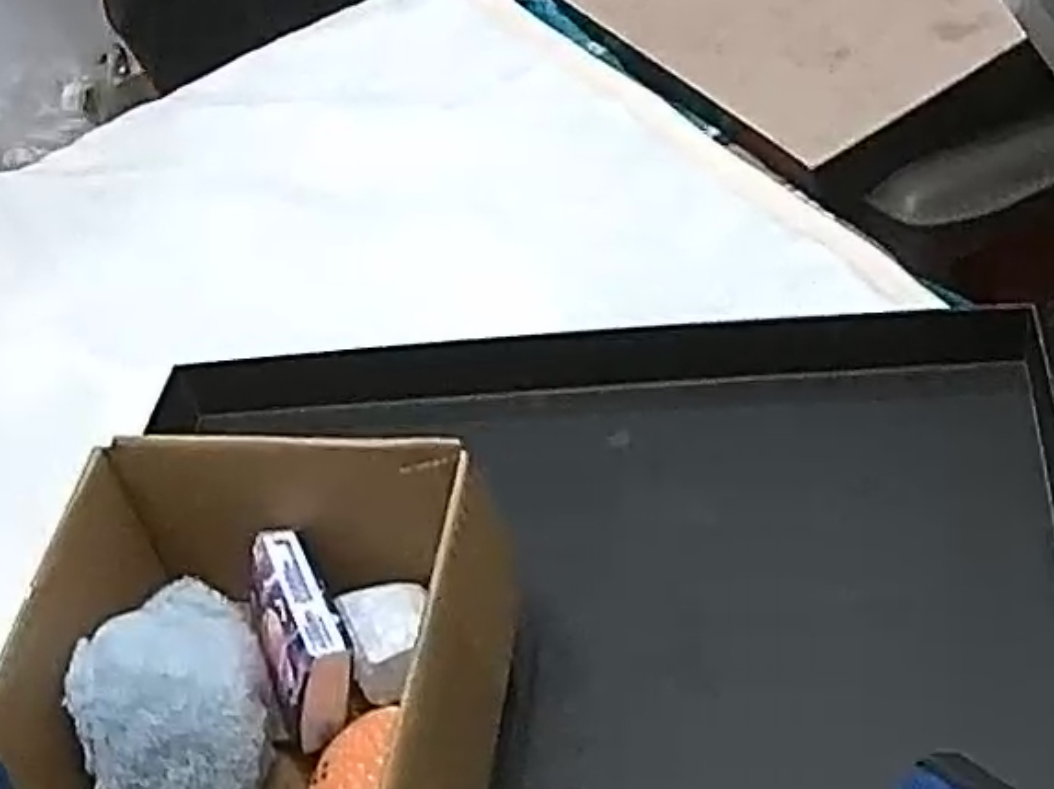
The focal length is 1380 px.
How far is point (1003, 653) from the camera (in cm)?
48.1
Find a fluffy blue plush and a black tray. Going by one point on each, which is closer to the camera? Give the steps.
Fluffy blue plush: pixel (160, 690), depth ~ 45.6 cm
Black tray: pixel (795, 548), depth ~ 53.7 cm
Compare the depths: 45.6 < 53.7
Closer: fluffy blue plush
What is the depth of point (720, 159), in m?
0.73
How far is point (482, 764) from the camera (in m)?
0.47
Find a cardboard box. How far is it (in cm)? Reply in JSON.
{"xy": [160, 506], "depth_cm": 54.3}
